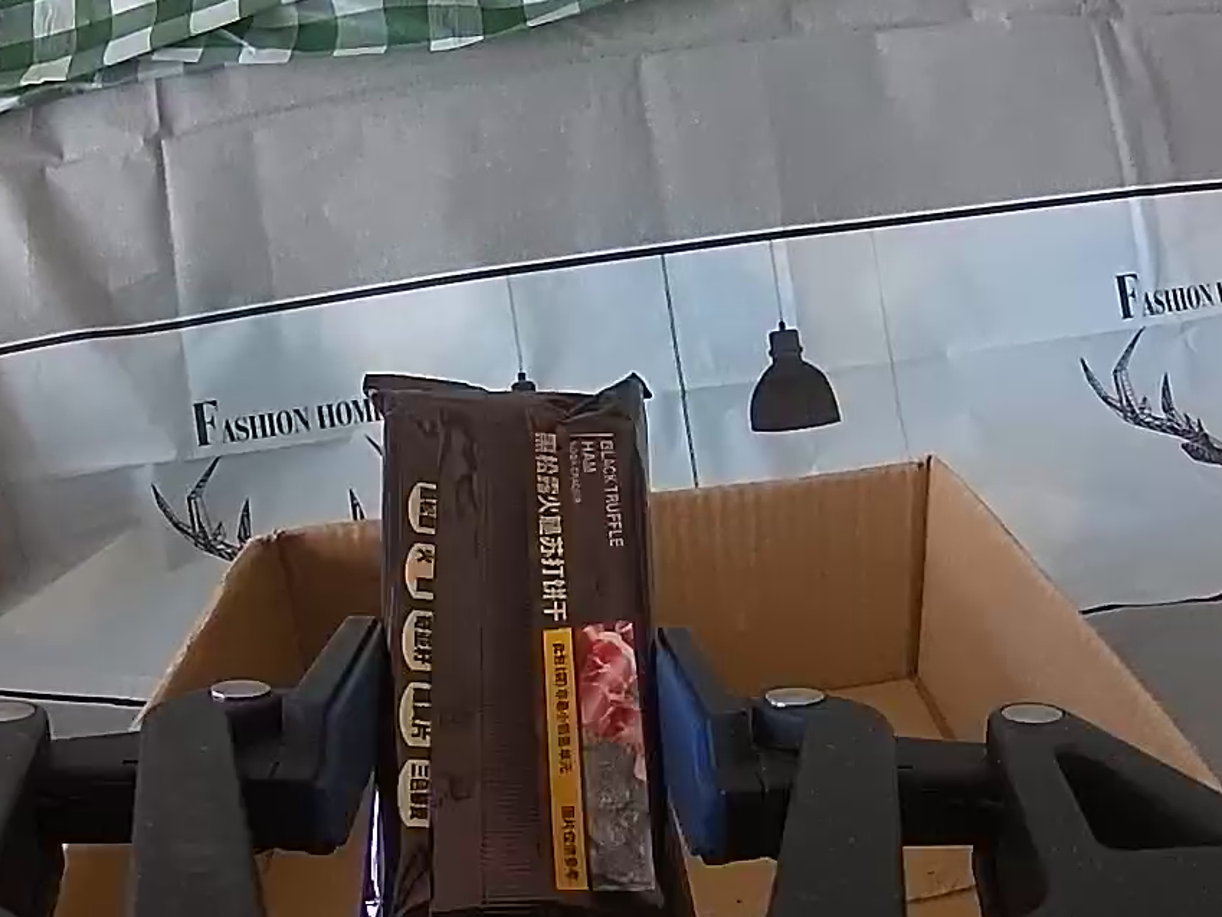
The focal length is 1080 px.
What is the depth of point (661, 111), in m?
0.67
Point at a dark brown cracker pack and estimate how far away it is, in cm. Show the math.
Position in the image: (517, 655)
Endpoints: (392, 657), (653, 648)
Span in pixels = sqrt((653 - 392)^2 + (657 - 648)^2) = 261 px
True span: about 3.2 cm
Depth = focal length * true span / span in pixels = 1080 * 3.2 / 261 = 13.2 cm
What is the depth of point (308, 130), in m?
0.68
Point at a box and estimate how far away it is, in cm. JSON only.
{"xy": [1021, 569], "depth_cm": 32.2}
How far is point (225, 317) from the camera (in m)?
0.69
